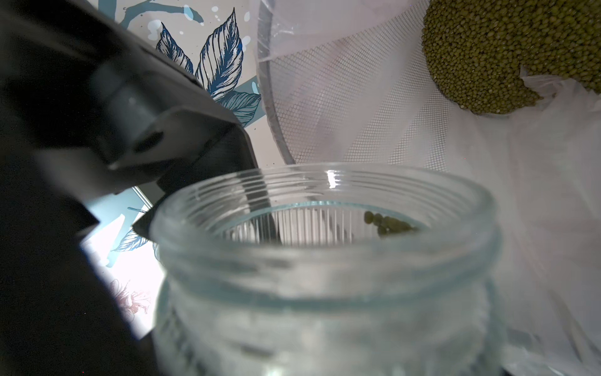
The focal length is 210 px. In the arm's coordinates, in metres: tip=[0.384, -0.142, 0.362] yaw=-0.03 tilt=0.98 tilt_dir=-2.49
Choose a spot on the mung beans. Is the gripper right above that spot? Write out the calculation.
Mung beans: pixel (507, 49)
Going straight down, the gripper lands at: (541, 47)
Offset right in the image: about -0.023 m
Offset up in the image: about -0.010 m
Image right, in the arm's axes = (cos(yaw), sin(yaw)) = (cos(-0.03), sin(-0.03)) = (1.000, -0.030)
Image up, in the arm's axes = (-sin(yaw), cos(yaw)) = (0.030, 1.000)
Move = offset right * image right + offset up * image up = -0.023 * (1.000, -0.030) + (-0.010) * (0.030, 1.000) = (-0.023, -0.009) m
Target = tip + move = (0.384, -0.142) + (-0.023, -0.009) = (0.361, -0.151) m
Distance to move = sqrt((-0.023)^2 + (-0.009)^2) = 0.025 m
Lined up (within 0.02 m)? 0.025 >= 0.02, so no
